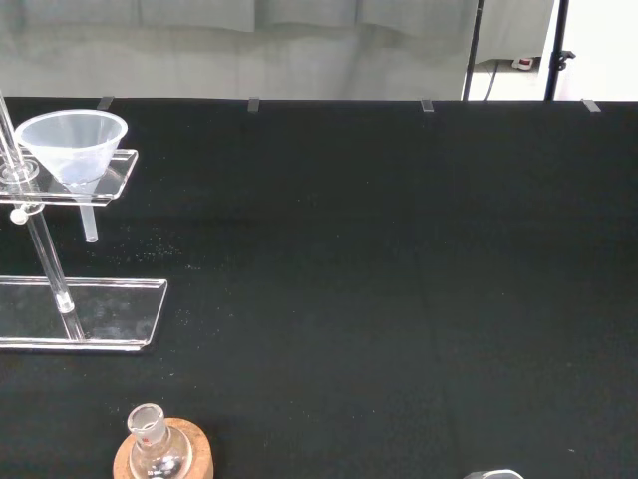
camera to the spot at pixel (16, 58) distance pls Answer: Roughly 52.2 in.
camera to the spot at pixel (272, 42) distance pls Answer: Roughly 52.5 in.
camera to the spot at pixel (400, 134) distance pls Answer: Roughly 38.8 in.
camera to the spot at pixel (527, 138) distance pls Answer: Roughly 38.7 in.
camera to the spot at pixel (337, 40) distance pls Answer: Roughly 52.7 in.
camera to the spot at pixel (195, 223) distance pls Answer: Roughly 31.3 in.
